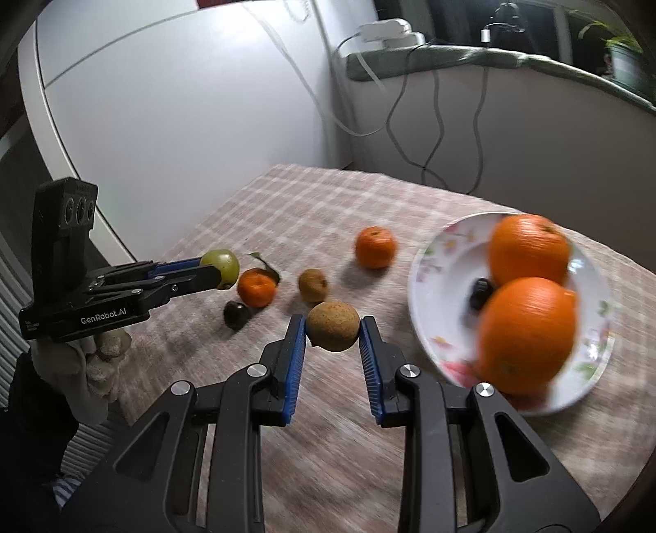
### If something struck the white floral plate @ [445, 271] on its right as seen in the photo, would the white floral plate @ [445, 271] move toward the middle or the edge of the frame?
the middle

### Which direction should the small orange fruit @ [374, 243] be pushed, away from the camera or toward the camera, so it ends up the same distance from the lens as the small brown fruit @ [333, 322]?
toward the camera

### If the white floral plate @ [445, 271] must end up exactly halfway across the photo, which way does it travel, left or right?
left

